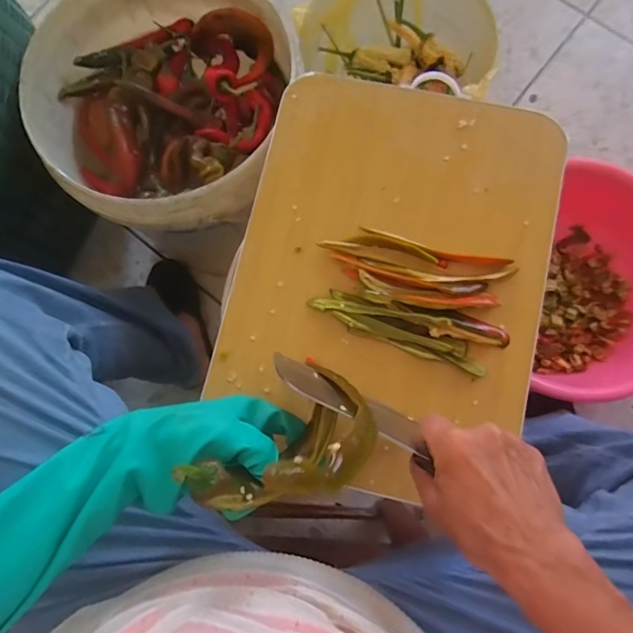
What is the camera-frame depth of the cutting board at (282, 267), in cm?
43.3
